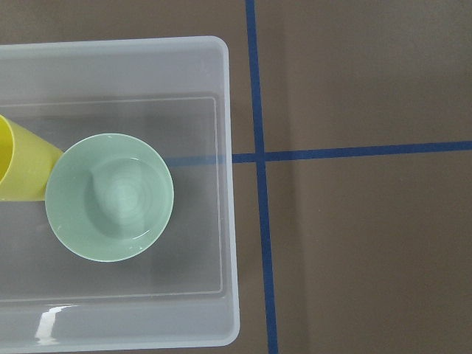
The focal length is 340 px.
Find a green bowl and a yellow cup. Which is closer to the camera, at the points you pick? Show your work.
Green bowl: pixel (110, 187), depth ~ 36.6 cm
Yellow cup: pixel (28, 158), depth ~ 28.6 cm
Compare the depths: 28.6 < 36.6
Closer: yellow cup
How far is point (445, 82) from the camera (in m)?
0.378
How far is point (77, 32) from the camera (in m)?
0.386
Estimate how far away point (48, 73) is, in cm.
32.6
